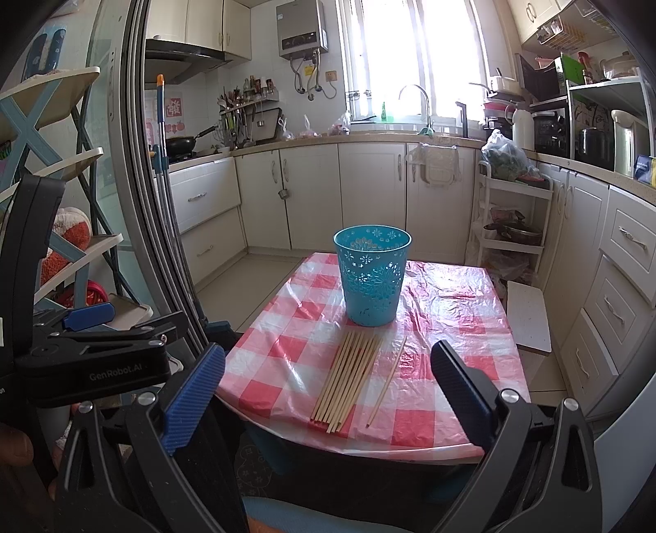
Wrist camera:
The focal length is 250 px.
The longest measurement of the basket at (372, 254) is around 7.5 in.
The real-world distance between the basket at (372, 254) and the chopstick at (397, 358) is approximately 6.7 in.
The span of the basket at (372, 254) from edge to edge is 4.3 in.
